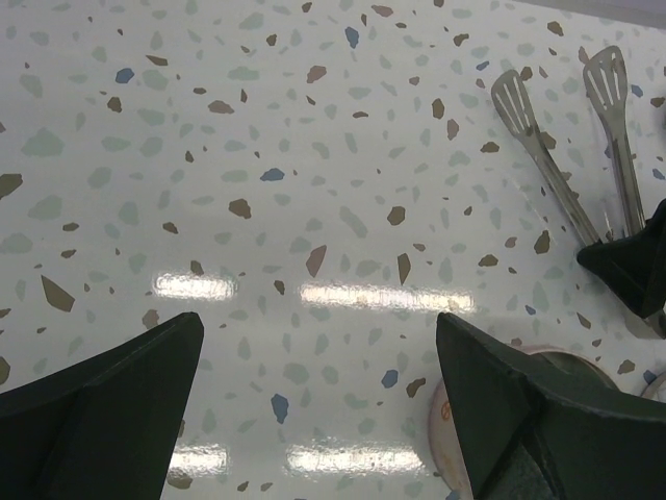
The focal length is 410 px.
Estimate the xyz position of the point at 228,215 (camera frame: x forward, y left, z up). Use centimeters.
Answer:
(32.4, 8.9, 3.1)

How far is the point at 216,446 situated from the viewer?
0.965 feet

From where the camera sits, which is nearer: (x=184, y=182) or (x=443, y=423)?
(x=443, y=423)

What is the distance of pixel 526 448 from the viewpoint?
0.261 ft

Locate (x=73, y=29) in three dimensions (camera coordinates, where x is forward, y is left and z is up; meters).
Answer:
(0.329, 0.218, 0.183)

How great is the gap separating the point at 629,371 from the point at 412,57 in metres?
0.348

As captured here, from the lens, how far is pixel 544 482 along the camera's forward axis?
0.238 feet

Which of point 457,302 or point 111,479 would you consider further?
point 457,302

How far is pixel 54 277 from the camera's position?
11.61 inches

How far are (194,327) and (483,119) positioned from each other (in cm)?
34.0

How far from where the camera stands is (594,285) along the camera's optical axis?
0.371 meters

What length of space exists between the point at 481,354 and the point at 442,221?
26.3 centimetres

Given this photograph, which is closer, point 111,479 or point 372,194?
point 111,479

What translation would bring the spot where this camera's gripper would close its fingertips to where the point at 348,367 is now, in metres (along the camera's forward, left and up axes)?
(0.172, -0.015, -0.065)

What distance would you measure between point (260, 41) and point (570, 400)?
37.2 centimetres

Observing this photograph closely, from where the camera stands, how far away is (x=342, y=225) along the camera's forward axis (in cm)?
33.9

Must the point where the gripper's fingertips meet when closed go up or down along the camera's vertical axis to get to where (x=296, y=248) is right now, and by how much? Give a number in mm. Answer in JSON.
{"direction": "up", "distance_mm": 28}

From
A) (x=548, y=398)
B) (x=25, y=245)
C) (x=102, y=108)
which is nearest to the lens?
(x=548, y=398)

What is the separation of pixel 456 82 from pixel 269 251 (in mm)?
238

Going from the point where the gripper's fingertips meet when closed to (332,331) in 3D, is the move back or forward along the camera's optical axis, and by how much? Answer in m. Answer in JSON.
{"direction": "forward", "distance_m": 0.174}

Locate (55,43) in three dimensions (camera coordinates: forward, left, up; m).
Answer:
(0.324, 0.230, 0.170)

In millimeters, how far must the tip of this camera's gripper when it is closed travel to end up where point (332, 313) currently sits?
178

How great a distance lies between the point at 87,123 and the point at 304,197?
180mm

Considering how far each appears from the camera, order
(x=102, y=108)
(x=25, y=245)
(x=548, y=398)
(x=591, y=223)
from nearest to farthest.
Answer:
(x=548, y=398)
(x=25, y=245)
(x=102, y=108)
(x=591, y=223)

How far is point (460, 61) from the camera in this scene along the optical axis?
1.269ft

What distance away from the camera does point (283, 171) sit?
338 mm

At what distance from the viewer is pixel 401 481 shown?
31.2 cm
